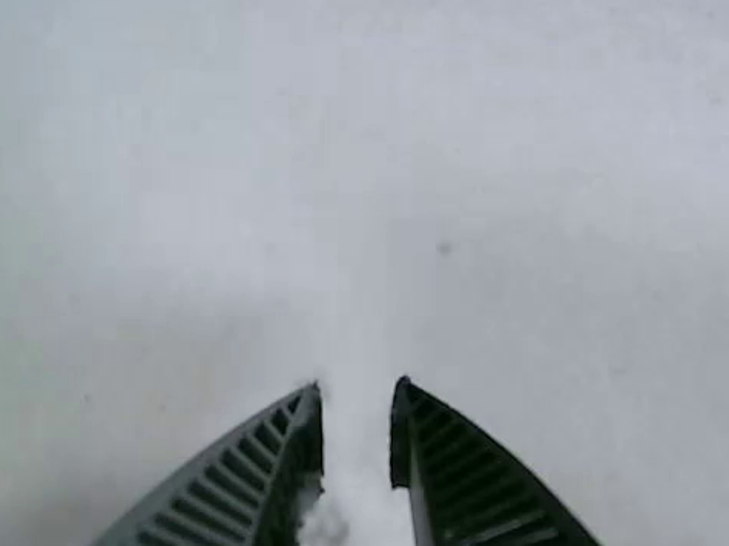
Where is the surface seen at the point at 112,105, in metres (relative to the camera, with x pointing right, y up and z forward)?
(-0.073, 0.048, 0.200)

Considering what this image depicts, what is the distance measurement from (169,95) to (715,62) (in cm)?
19.0

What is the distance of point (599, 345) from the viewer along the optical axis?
0.20 meters

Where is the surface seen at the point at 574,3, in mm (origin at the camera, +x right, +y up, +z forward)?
(75, 96, 249)

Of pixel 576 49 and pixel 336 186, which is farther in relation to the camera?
pixel 576 49

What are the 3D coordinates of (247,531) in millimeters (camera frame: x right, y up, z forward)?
(-15, -34, 92)

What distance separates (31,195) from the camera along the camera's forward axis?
184 millimetres

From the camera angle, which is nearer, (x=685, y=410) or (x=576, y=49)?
(x=685, y=410)

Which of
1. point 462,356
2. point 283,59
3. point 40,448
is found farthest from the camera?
point 283,59

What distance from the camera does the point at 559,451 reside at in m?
0.18

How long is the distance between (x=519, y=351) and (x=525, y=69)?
0.10 m

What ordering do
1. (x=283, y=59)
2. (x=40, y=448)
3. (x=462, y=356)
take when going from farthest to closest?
(x=283, y=59) > (x=462, y=356) > (x=40, y=448)

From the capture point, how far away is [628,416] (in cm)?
18.8

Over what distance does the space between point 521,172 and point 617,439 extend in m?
0.08

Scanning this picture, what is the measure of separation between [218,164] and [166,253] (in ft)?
0.10

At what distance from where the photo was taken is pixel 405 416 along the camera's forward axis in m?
0.12

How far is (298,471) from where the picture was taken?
11.4cm

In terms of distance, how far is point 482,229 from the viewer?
205mm

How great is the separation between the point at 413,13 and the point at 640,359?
5.25 inches

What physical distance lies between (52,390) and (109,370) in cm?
1.3

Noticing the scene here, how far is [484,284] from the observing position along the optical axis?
0.647 feet

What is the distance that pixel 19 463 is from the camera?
0.16m

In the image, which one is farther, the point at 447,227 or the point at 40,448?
the point at 447,227
